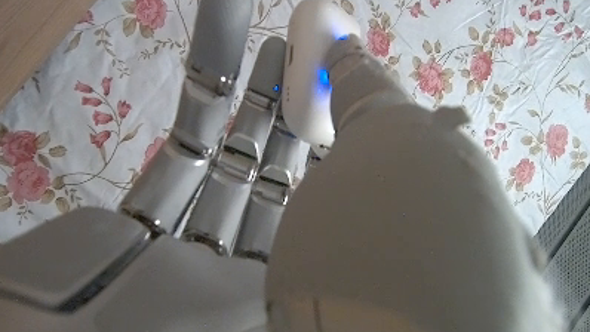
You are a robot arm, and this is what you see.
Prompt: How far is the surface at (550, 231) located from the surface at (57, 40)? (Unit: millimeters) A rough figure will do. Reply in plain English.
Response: The distance from the surface at (550, 231) to the surface at (57, 40) is 1508 mm.

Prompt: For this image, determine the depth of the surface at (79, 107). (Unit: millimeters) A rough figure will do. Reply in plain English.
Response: The z-distance from the camera to the surface at (79, 107) is 473 mm.

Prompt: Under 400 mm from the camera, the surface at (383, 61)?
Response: No

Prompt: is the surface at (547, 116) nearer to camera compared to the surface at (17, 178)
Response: No

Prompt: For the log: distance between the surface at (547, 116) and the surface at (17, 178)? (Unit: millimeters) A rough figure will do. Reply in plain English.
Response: The Euclidean distance from the surface at (547, 116) to the surface at (17, 178) measures 927 mm.

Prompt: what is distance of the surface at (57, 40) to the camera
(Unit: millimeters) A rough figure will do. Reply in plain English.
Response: The surface at (57, 40) has a depth from the camera of 435 mm.

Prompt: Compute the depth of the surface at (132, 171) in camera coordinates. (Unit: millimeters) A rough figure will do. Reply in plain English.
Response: Along the camera's viewing axis, the surface at (132, 171) is 502 mm out.

